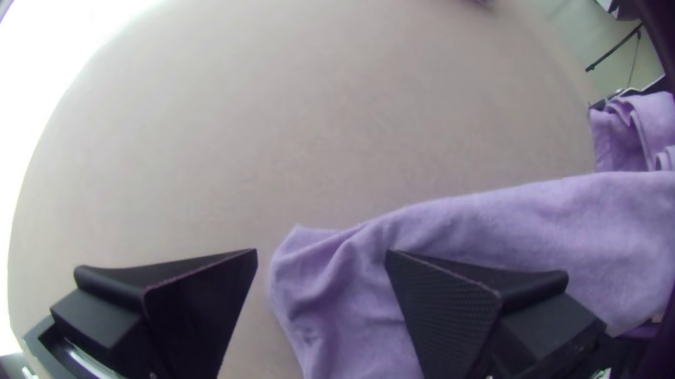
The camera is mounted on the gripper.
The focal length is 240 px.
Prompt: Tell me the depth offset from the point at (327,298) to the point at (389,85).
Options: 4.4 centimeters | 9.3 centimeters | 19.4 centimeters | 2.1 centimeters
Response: 4.4 centimeters

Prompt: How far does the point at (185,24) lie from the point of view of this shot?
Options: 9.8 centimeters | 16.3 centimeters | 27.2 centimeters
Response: 16.3 centimeters

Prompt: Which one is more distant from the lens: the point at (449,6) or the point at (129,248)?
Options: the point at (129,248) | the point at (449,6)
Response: the point at (449,6)

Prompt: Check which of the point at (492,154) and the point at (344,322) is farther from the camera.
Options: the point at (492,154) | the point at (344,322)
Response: the point at (492,154)

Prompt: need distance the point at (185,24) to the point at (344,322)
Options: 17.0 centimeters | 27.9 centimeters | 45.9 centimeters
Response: 27.9 centimeters

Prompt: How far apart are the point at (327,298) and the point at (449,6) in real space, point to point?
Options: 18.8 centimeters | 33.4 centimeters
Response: 33.4 centimeters

